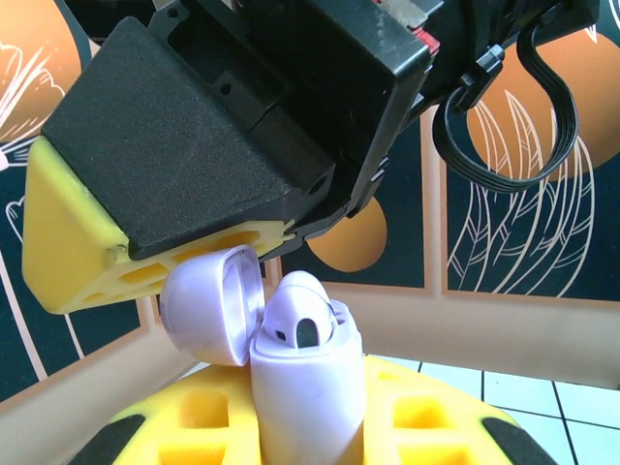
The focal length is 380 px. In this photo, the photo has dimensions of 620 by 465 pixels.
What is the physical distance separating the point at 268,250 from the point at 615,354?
0.747 m

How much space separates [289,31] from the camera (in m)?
0.075

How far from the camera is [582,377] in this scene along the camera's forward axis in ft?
2.113

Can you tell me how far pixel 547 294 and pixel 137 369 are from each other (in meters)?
0.706

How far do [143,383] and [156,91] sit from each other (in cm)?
68.9

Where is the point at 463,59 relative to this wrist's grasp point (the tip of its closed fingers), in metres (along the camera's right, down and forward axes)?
(0.043, -0.084, 0.015)

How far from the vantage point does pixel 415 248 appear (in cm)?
72.2

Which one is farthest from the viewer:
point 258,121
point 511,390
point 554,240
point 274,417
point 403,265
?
point 403,265

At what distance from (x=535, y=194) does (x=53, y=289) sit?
68.8 centimetres

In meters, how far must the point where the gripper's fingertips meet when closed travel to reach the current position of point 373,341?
0.737

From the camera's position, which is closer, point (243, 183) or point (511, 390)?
point (243, 183)

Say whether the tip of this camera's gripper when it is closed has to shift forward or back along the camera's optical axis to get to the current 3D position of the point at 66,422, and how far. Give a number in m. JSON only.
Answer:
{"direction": "forward", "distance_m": 0.440}

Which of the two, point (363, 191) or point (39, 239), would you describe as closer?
point (39, 239)

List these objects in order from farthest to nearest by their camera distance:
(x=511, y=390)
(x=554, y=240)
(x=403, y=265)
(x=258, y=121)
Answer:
1. (x=403, y=265)
2. (x=554, y=240)
3. (x=511, y=390)
4. (x=258, y=121)

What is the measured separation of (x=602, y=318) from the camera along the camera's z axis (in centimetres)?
61.6

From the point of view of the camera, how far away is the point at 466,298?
70.0cm

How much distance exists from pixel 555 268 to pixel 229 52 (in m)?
0.696

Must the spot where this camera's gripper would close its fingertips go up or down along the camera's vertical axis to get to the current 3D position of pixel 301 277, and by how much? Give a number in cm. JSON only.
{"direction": "up", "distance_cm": 2.6}

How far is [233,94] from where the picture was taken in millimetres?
87

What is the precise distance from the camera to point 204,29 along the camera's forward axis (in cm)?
9.4

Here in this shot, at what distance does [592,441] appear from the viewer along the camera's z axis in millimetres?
474

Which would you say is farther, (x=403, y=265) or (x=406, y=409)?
(x=403, y=265)

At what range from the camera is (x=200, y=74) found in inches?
3.54

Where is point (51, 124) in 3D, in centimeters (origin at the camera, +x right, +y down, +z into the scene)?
(-5.3, -2.3, 7.8)

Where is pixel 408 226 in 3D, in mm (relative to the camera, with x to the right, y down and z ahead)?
(188, -16, 718)

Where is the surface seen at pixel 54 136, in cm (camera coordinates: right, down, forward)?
(-5.2, -2.0, 7.8)

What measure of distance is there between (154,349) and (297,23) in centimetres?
70.8
